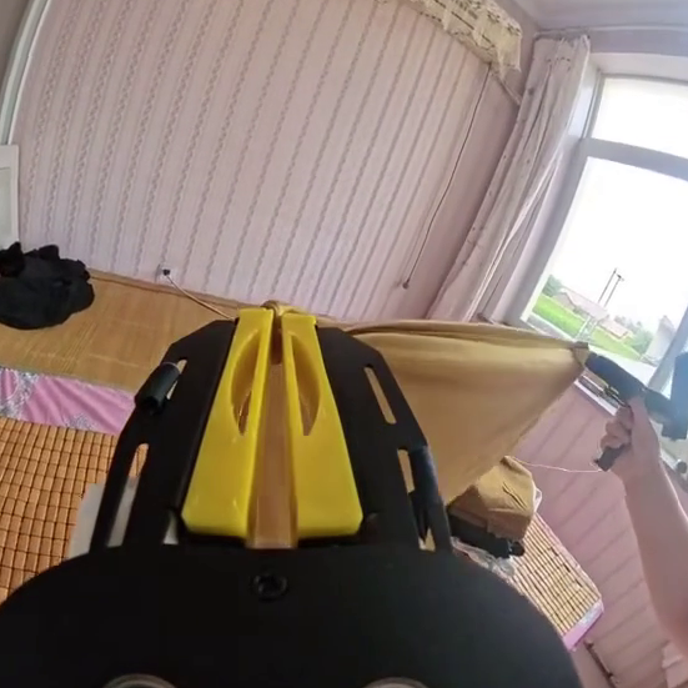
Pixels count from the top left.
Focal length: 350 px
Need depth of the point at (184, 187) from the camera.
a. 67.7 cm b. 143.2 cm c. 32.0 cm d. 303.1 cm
b. 143.2 cm
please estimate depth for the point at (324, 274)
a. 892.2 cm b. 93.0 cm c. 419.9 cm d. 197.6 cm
d. 197.6 cm
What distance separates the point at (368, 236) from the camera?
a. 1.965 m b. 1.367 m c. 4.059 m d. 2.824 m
a. 1.965 m
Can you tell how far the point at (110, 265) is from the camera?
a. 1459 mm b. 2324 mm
a. 1459 mm
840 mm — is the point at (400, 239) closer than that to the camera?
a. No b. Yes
a. No
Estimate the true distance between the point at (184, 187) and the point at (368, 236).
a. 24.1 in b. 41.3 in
b. 41.3 in
